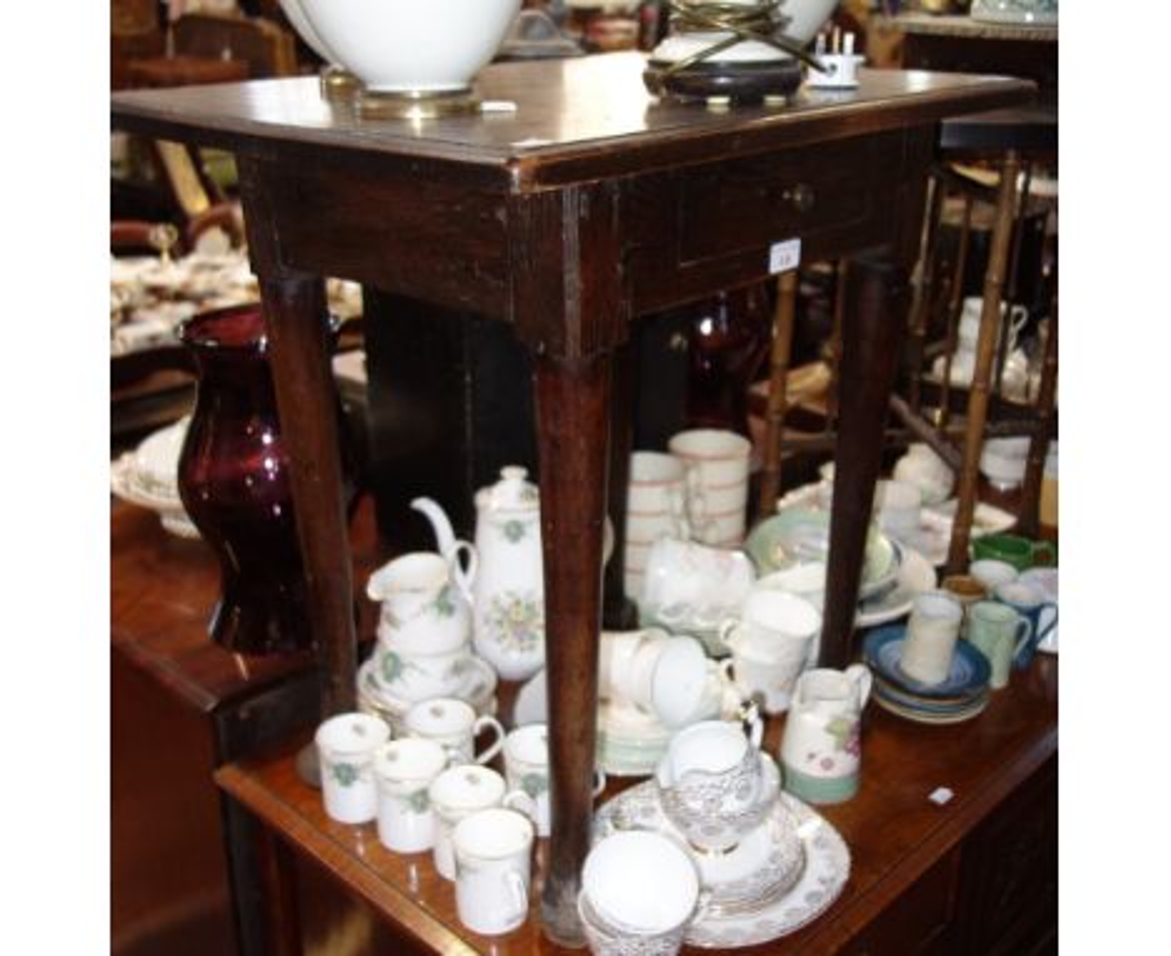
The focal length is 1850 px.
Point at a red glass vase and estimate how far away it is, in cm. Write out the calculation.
Location: (243, 486)
Endpoints: (221, 309), (266, 651)
Apparent size = √((266 - 221)² + (651 - 309)²) = 345 px
Physical size ≈ 31.9 cm
Depth = focal length · physical size / apparent size = 1850 · 31.9 / 345 = 171.1 cm
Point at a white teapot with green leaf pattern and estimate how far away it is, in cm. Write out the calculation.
Location: (504, 571)
Endpoints: (501, 469), (519, 679)
Apparent size = √((519 - 501)² + (679 - 469)²) = 211 px
Physical size ≈ 19.3 cm
Depth = focal length · physical size / apparent size = 1850 · 19.3 / 211 = 169.2 cm
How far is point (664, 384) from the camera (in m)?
2.08
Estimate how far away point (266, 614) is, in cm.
174.3
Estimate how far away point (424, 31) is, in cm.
129.1
